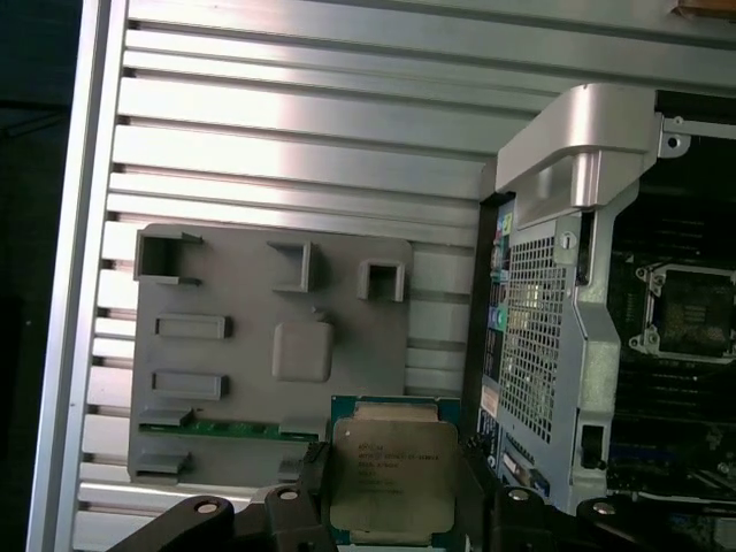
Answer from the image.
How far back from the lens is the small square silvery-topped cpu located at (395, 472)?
Judging by eye, the small square silvery-topped cpu located at (395, 472) is 15.3 cm from the camera.
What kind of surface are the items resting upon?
They are resting upon a silvery, metallic-looking surface with parallel grooves.
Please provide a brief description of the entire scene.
A dark gripper at the bottom of the view holds a processor with a metallic top and a green edge. Behind it lies a grey fixture with several raised holders, one of which carries a narrow green circuit board. An open computer case with a socket visible inside stands on the right.
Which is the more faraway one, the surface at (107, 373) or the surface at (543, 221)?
Comparing the surface at (543, 221) and the surface at (107, 373), the more distant object is the surface at (107, 373).
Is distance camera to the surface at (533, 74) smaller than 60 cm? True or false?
true
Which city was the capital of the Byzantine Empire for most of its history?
Constantinople was the capital of the Byzantine Empire for most of its history.
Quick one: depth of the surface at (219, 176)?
Looking through the camera, the surface at (219, 176) is about 37.4 cm away.
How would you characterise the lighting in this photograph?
The lighting is uneven, with bright reflections on the metallic surface and deep shadow on the far left and inside the case on the right.
